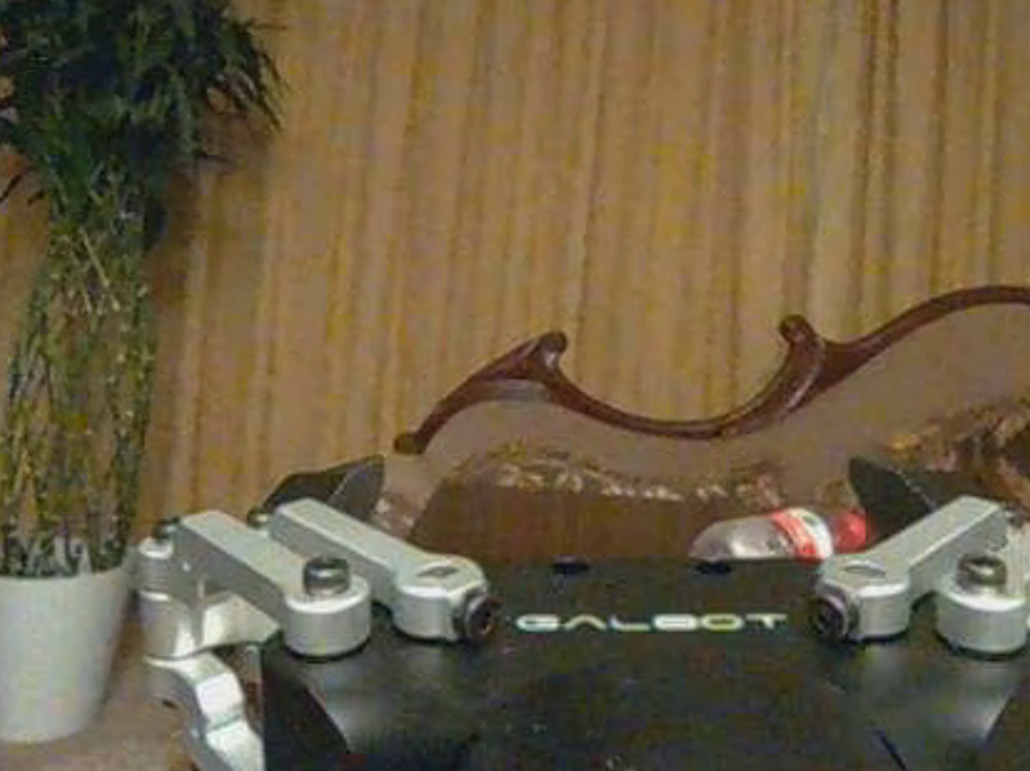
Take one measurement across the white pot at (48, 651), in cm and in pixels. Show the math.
Physical span ~ 33.8 cm
Edge pixels: (45, 740), (51, 581)
Span in pixels = sqrt((51 - 45)**2 + (740 - 581)**2) = 159 px
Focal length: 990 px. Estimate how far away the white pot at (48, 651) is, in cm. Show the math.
Depth = focal length * physical span / span in pixels = 990 * 33.8 / 159 = 210.5 cm
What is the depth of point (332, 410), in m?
2.777
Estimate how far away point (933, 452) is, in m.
1.989
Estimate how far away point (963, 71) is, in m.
2.802
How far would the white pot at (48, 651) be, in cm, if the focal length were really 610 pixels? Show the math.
Depth = focal length * physical span / span in pixels = 610 * 33.8 / 159 = 129.7 cm
